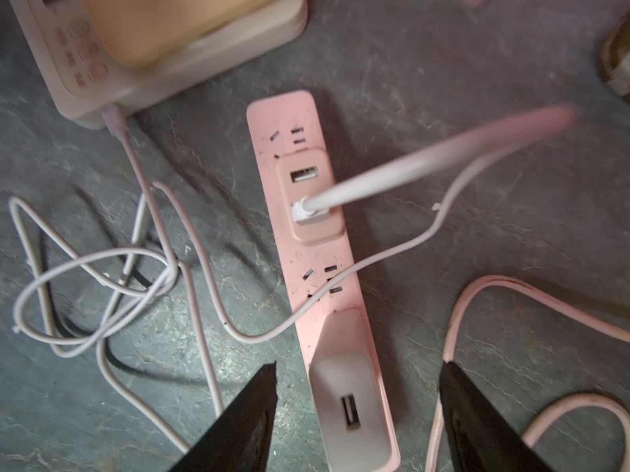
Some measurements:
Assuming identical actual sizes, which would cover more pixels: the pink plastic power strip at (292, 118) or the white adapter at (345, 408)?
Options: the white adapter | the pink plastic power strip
the white adapter

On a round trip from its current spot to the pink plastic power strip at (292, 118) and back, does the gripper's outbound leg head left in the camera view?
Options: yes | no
yes

